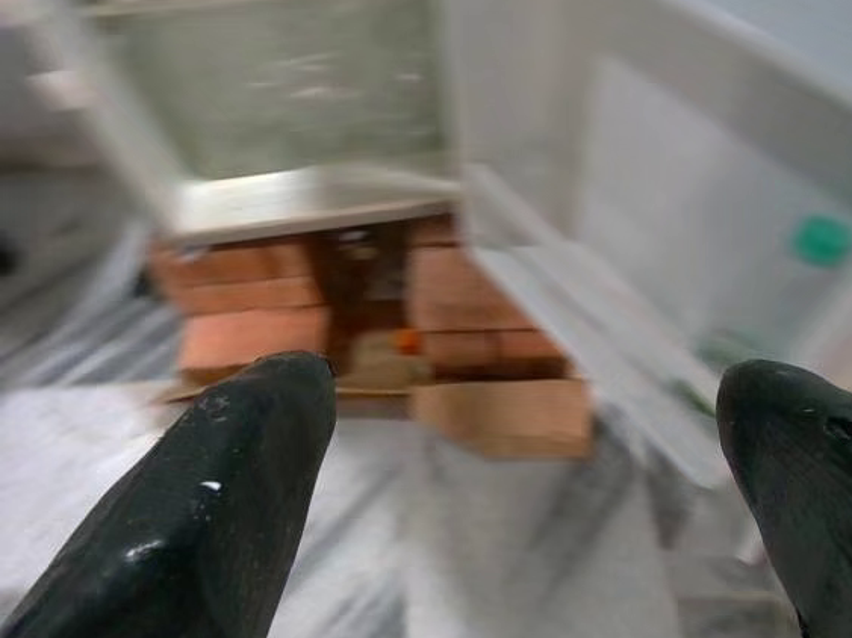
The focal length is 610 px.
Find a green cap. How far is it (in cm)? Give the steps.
Position in the image: (825, 242)
Endpoints: (797, 228), (850, 255)
Apparent size = √((850 - 797)² + (255 - 228)²) = 59 px
Real size ≈ 3.4 cm
Depth = focal length × real size / apparent size = 610 × 3.4 / 59 = 35.2 cm
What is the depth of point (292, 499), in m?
0.080
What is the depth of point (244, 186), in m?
0.809
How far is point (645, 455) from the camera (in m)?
0.861
